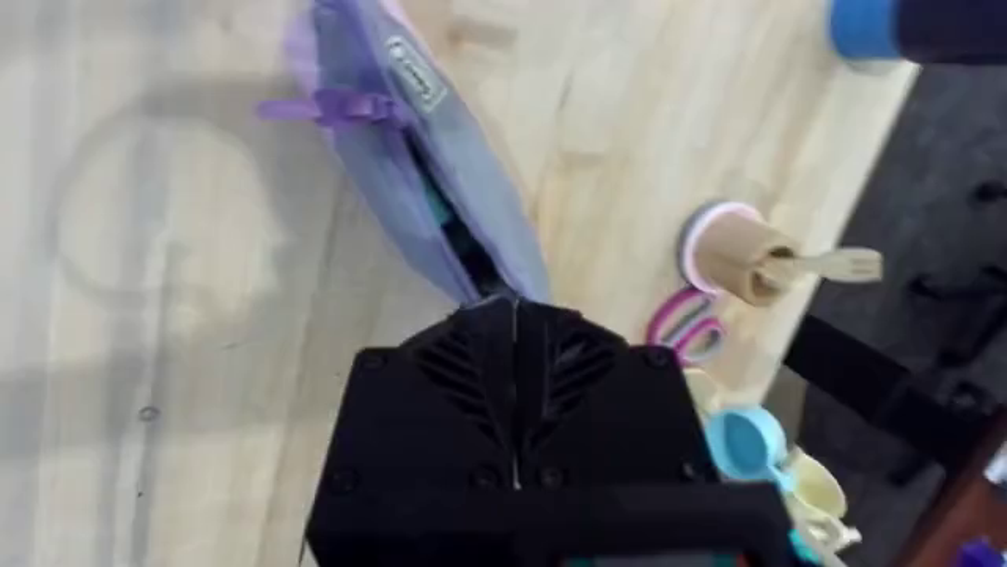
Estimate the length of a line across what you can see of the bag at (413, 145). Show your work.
True size ≈ 19.9 cm
Endpoints: (308, 38), (547, 280)
Size in the image = √((547 − 308)² + (280 − 38)²) = 340 px
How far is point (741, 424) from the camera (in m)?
0.460
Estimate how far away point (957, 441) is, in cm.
113.7
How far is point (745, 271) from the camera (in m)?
0.425
